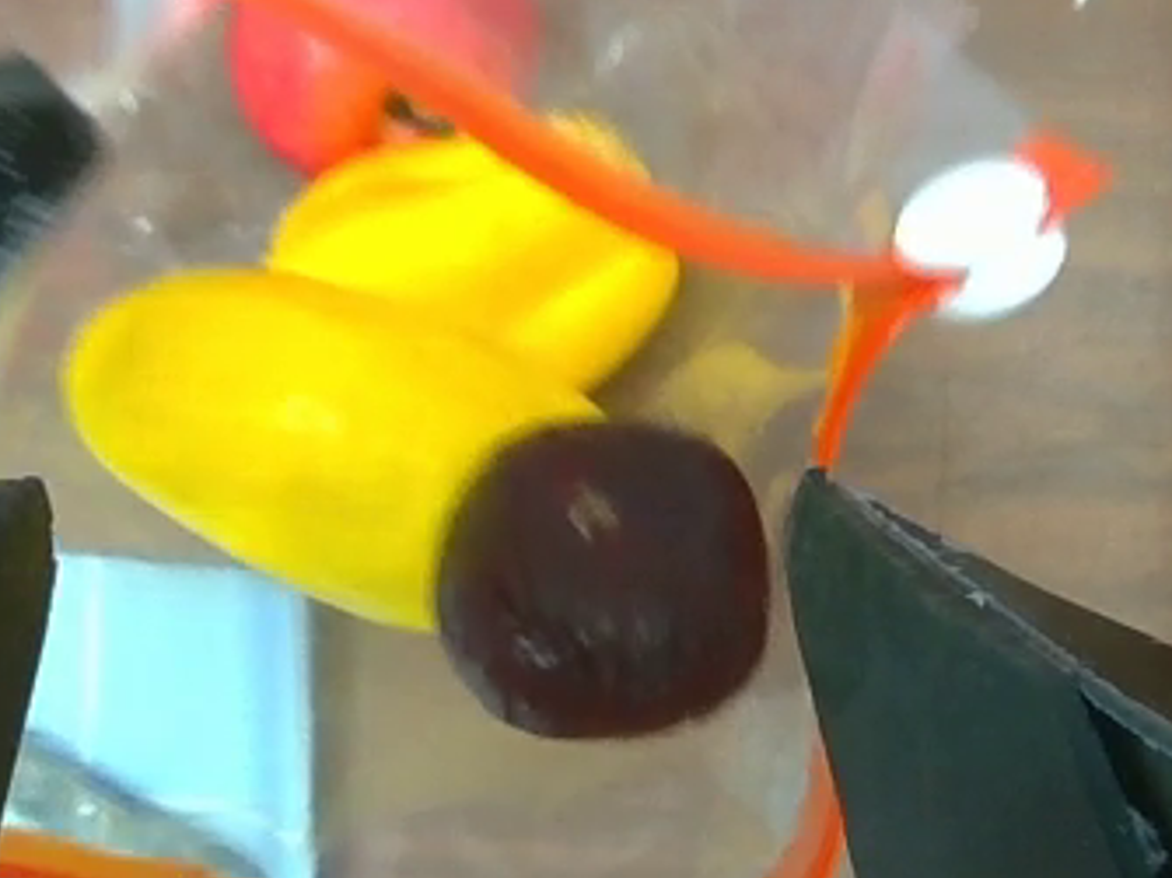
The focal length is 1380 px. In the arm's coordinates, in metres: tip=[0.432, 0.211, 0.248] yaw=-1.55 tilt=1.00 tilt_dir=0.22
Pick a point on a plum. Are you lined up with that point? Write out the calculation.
Plum: at (603, 564)
Where the gripper would land, going straight down: (544, 493)
Offset right in the picture ≈ 0.010 m
Offset up in the picture ≈ -0.010 m
Picture right, in the arm's axes = (cos(yaw), sin(yaw)) = (cos(-1.55), sin(-1.55)) = (0.021, -1.000)
Picture up, in the arm's axes = (-sin(yaw), cos(yaw)) = (1.000, 0.021)
Move = offset right · picture right + offset up · picture up = 0.010 · (0.021, -1.000) + (-0.010) · (1.000, 0.021) = (-0.010, -0.010) m
New position = tip + move = (0.432, 0.211) + (-0.010, -0.010) = (0.422, 0.201) m
Distance to move = √((-0.010)² + (-0.010)²) = 0.014 m
Lined up (within 0.02 m)? 0.014 < 0.02, so yes
